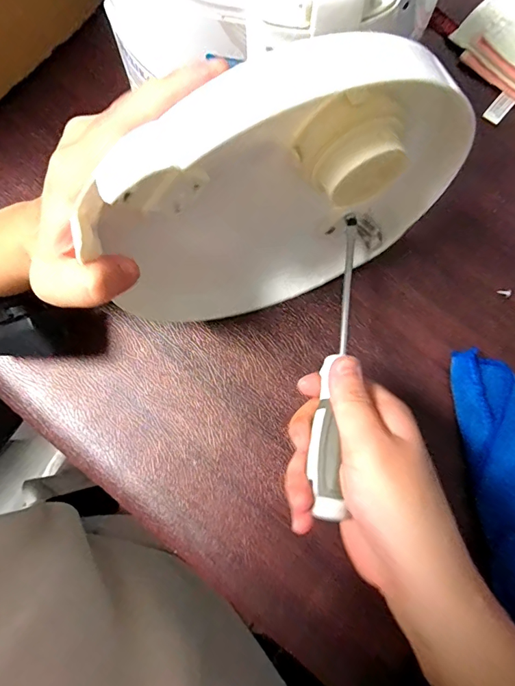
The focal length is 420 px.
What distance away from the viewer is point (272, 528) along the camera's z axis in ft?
0.998

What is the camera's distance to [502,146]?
38.2cm

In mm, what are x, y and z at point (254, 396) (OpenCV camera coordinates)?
(-2, 42, 326)

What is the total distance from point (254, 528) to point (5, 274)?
0.238m

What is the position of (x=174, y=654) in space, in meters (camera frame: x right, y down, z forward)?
(-0.058, 0.216, 0.292)

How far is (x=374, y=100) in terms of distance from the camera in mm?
183

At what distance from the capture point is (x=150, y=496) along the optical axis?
31.0cm

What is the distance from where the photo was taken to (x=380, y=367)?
0.334m

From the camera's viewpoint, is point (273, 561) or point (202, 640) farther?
point (202, 640)

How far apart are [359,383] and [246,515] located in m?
0.148

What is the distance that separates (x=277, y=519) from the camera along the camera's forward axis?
1.001 feet

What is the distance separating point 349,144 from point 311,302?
0.165 metres

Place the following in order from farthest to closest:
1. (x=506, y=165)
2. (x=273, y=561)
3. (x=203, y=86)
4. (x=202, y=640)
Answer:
(x=506, y=165)
(x=202, y=640)
(x=273, y=561)
(x=203, y=86)

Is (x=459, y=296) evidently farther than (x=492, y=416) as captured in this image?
Yes

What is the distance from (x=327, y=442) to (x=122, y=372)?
182mm

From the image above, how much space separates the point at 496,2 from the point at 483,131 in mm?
122

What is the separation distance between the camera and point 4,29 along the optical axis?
0.334 meters

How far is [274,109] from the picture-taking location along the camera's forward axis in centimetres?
14.1

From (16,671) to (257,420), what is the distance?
0.642 ft

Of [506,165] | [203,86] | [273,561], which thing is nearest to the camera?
[203,86]

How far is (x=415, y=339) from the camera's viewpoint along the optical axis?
0.337 metres

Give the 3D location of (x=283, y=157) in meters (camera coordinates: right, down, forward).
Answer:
(0.013, -0.092, 0.209)

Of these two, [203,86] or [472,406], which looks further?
[472,406]
